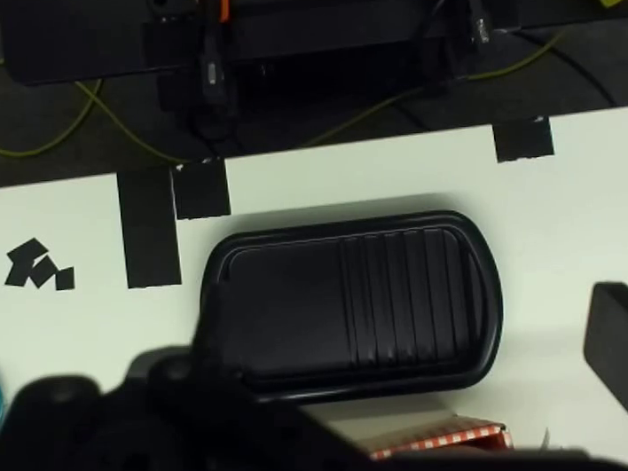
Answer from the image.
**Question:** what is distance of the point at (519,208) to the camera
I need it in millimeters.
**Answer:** Roughly 586 millimeters.

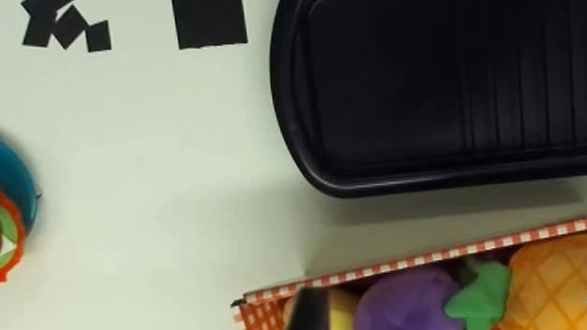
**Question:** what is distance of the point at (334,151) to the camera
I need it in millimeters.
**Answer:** Roughly 498 millimeters.

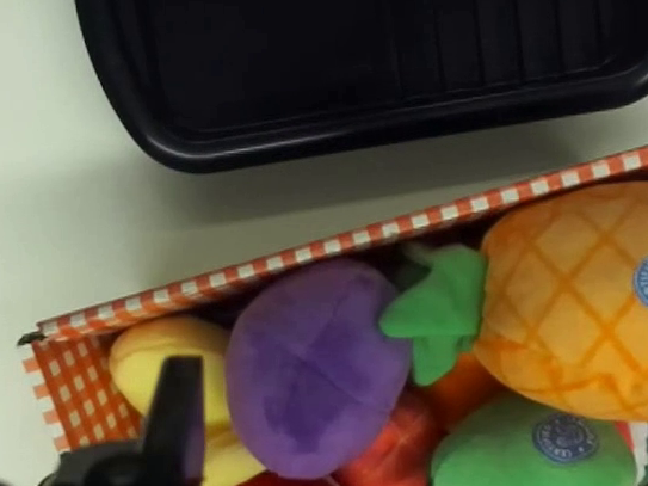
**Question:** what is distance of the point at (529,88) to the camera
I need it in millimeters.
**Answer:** Roughly 375 millimeters.

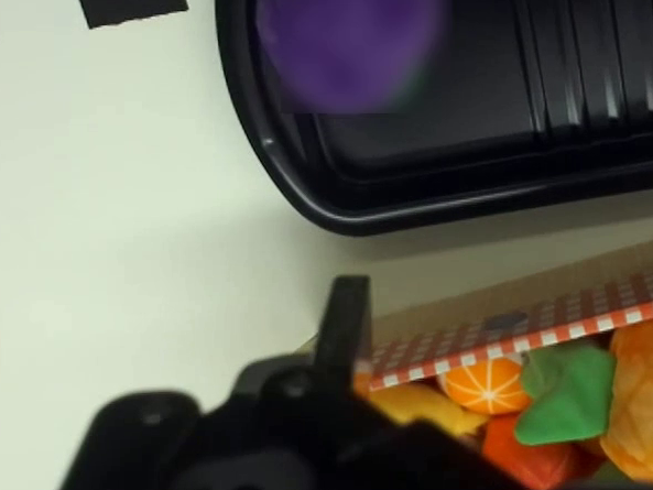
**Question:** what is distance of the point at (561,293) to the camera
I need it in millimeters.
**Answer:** Roughly 354 millimeters.

